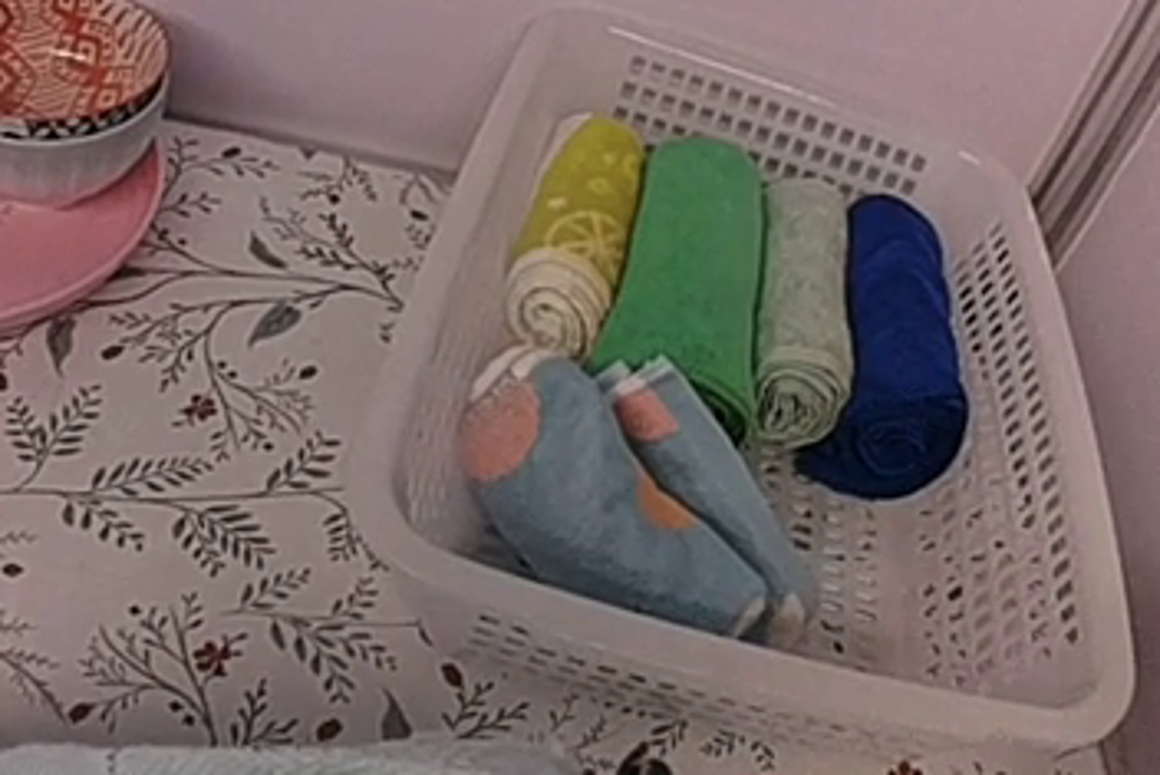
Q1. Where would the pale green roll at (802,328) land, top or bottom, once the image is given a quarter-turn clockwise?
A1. Bottom.

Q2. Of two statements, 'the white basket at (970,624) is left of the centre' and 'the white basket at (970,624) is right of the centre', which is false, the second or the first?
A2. The first.

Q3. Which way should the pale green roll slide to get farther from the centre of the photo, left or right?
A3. Right.

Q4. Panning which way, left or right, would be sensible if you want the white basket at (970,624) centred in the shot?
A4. Right.

